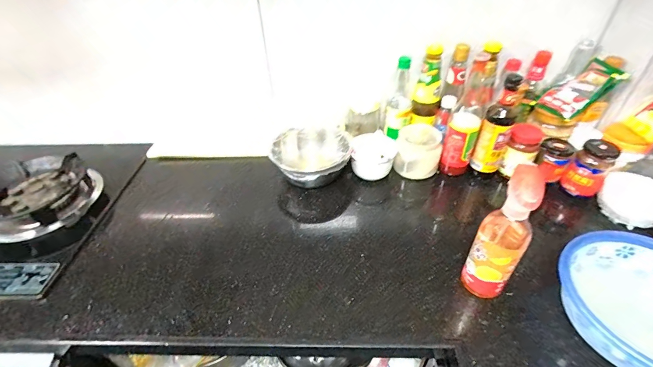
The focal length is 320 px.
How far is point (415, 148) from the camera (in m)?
0.755
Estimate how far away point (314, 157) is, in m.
0.746
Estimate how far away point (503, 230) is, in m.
0.464
